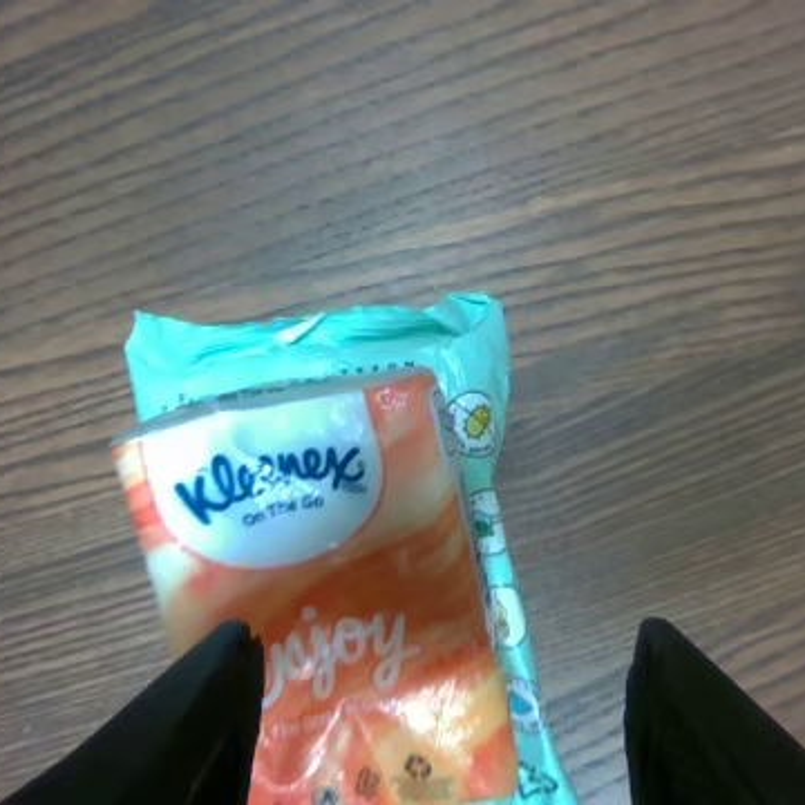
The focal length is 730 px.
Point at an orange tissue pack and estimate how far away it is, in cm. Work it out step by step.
Pixel: (291, 481)
Endpoints: (169, 637), (478, 572)
Size in the image = √((478 - 169)² + (637 - 572)²) = 316 px
Actual size ≈ 5.1 cm
Distance from the camera = focal length · actual size / size in the image = 730 · 5.1 / 316 = 11.8 cm
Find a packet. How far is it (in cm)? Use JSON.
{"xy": [193, 361], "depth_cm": 14.7}
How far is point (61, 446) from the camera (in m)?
0.243
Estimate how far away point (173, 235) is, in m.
0.246
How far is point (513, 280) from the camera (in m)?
0.254
